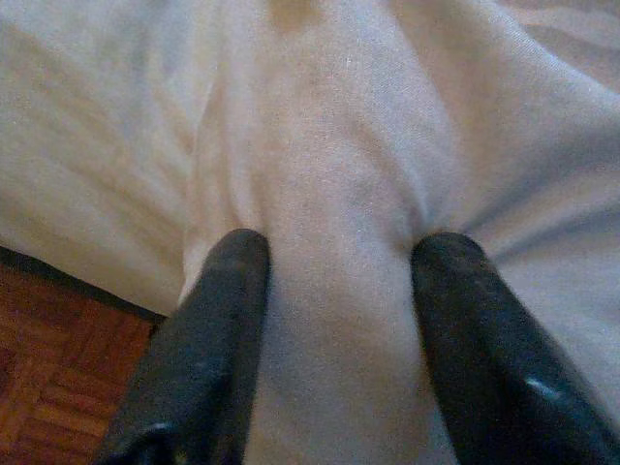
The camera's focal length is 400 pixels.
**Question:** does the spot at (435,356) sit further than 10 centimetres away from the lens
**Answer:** No.

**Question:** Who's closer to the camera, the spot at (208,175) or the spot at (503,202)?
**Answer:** spot at (503,202)

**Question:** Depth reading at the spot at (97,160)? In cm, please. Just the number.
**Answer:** 16.0

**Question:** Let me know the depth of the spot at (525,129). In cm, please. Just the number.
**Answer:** 8.6

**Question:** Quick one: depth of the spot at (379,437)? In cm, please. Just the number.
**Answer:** 8.5

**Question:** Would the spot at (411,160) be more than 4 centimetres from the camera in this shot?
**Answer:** Yes.

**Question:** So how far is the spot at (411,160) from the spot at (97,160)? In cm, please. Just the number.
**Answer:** 13.4

